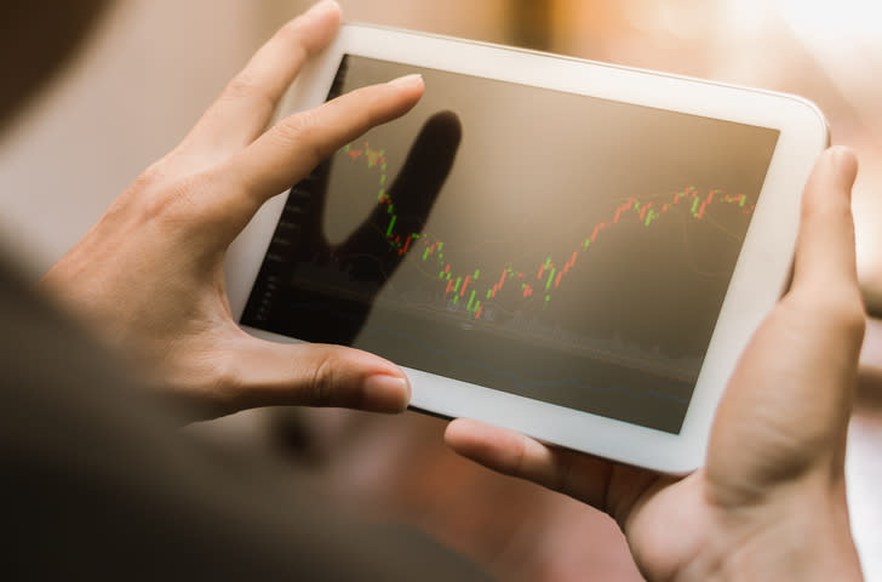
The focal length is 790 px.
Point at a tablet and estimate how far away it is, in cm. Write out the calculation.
Pixel: (538, 239)
Opposite edges: (257, 220), (790, 258)
Size in the image = √((790 − 257)² + (258 − 220)²) = 534 px
Physical size ≈ 18.0 cm
Depth = focal length × physical size ÷ size in the image = 790 × 18.0 ÷ 534 = 26.6 cm
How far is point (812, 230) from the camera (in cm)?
23.5
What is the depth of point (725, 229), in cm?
25.4
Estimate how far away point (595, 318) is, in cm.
25.9
